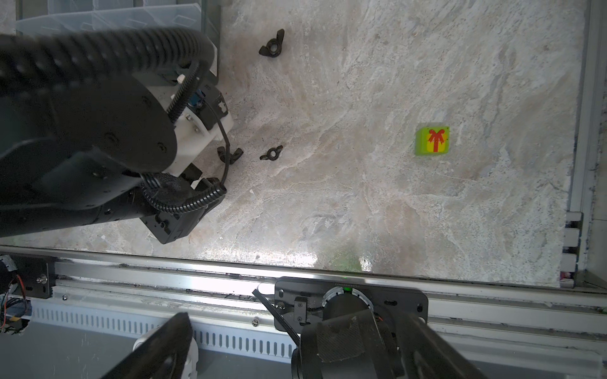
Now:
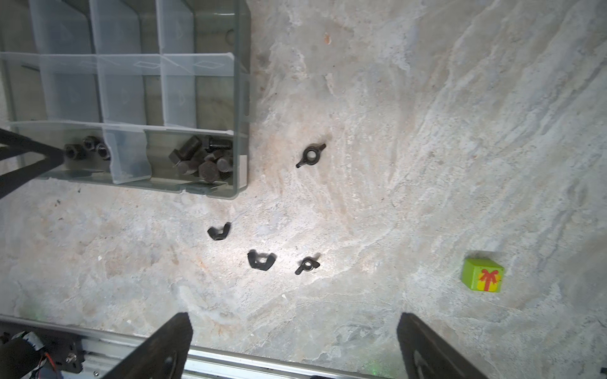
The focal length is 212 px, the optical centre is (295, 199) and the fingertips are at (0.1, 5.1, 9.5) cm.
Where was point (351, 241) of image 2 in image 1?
[312, 127]
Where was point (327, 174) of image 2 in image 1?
[288, 65]
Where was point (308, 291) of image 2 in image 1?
[274, 183]
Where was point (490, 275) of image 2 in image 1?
[437, 135]
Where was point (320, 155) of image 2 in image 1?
[282, 47]
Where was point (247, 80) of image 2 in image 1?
out of view
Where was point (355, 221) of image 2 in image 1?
[314, 106]
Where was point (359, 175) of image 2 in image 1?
[316, 62]
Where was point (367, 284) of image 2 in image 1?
[328, 169]
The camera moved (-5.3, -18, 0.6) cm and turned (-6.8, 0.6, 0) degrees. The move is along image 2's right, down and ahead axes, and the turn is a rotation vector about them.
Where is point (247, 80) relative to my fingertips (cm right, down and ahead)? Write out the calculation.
Match in image 1: out of view, so can't triangulate
Depth ≈ 24.6 cm
Right of the camera ≈ -5.6 cm
Down from the camera ≈ -12.8 cm
Offset = (right, down, depth) − fingertips = (-5.6, -12.8, 24.6) − (0.1, 5.1, 9.5) = (-5.7, -17.9, 15.1) cm
Would closing now pinch that exact spot? no
